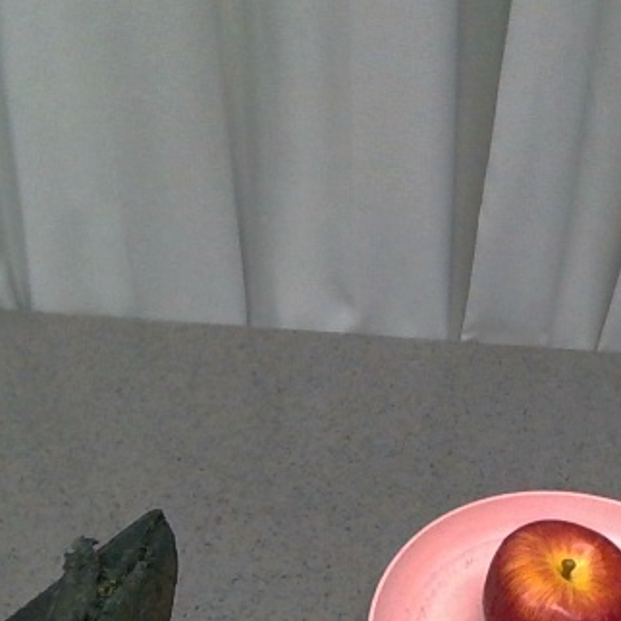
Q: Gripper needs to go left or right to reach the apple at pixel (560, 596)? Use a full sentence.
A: In this image, the apple at pixel (560, 596) sits on the gripper's right.
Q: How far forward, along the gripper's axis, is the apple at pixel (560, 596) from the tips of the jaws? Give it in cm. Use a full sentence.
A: The forward distance from the fingertips along the gripper's axis to the apple at pixel (560, 596) is 18.9cm.
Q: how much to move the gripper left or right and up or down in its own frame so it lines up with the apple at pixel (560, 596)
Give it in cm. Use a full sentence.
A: In the gripper's frame, pointing the fingers straight at the apple at pixel (560, 596) calls for a shift of 5.9cm to the right and 19.8cm down.
